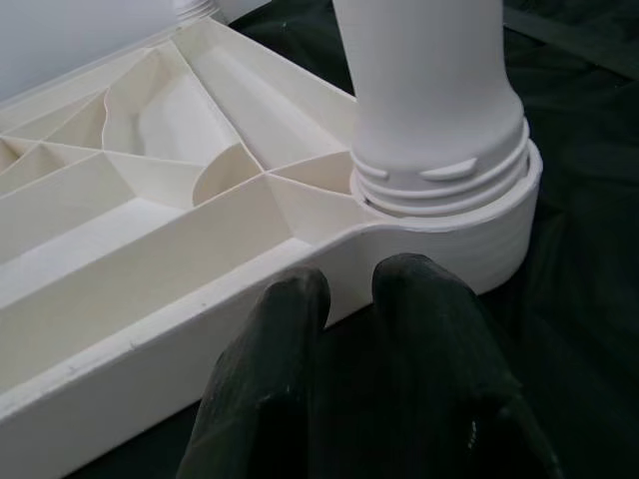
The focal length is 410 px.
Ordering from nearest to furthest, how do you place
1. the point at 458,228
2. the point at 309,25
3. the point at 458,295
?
the point at 458,295 < the point at 458,228 < the point at 309,25

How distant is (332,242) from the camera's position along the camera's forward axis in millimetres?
106

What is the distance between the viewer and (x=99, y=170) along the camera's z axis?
0.642ft

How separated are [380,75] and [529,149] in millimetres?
47

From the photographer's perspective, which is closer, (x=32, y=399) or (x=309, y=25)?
(x=32, y=399)

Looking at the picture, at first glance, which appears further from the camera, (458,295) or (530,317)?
(530,317)

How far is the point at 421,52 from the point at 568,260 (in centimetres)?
8.3

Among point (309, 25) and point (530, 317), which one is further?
point (309, 25)

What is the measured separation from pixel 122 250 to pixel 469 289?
109 millimetres

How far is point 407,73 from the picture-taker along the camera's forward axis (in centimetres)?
9.0

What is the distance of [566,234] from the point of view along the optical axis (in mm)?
132

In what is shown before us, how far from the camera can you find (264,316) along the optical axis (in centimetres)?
7.1

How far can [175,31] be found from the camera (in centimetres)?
41.6

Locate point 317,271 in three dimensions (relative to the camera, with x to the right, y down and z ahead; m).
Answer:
(0.000, 0.009, 0.090)

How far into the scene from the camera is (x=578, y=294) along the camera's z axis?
11.7 centimetres

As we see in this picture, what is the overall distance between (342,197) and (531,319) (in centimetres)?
6.5

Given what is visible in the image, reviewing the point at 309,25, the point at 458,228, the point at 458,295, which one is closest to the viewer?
the point at 458,295

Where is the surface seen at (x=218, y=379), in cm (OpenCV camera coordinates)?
(-1.5, 2.2, 6.2)

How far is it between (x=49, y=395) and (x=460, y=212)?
0.362 ft

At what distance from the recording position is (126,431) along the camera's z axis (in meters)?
0.12

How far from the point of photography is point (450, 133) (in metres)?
0.10

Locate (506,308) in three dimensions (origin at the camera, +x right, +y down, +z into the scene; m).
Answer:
(0.056, 0.022, 0.120)
